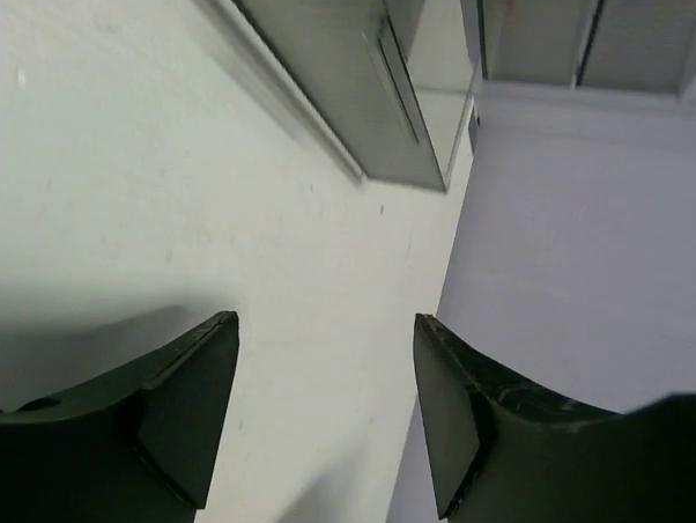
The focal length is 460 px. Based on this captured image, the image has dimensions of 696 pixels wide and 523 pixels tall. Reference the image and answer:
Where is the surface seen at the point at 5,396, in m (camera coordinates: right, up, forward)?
(-0.080, -0.032, 0.103)

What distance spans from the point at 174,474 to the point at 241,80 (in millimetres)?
127

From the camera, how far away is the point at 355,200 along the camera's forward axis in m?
0.29

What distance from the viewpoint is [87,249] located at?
4.57 inches

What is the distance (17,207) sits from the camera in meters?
0.10

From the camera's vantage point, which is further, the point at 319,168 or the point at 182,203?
the point at 319,168

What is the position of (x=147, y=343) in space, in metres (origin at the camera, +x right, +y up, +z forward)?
(-0.064, -0.026, 0.143)

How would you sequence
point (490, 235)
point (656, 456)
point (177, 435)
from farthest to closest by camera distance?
1. point (490, 235)
2. point (177, 435)
3. point (656, 456)

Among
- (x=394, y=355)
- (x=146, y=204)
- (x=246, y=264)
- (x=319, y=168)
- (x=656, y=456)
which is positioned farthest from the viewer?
(x=394, y=355)

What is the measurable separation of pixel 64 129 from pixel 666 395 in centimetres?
75.5

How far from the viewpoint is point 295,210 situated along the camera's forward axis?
0.708 feet

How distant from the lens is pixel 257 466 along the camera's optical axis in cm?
23.4

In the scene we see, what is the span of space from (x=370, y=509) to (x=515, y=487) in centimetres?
56.4

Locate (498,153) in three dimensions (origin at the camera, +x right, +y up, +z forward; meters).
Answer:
(0.246, 0.176, 0.745)

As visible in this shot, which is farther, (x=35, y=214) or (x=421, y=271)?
(x=421, y=271)

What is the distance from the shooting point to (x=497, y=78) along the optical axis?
0.27 metres

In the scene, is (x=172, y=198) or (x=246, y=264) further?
(x=246, y=264)

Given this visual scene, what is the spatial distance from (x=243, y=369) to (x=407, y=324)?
1.102 feet

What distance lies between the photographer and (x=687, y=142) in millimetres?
610

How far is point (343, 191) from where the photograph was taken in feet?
0.87

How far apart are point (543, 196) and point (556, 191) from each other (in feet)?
0.06

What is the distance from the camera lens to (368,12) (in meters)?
0.13

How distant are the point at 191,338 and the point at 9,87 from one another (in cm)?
6.7
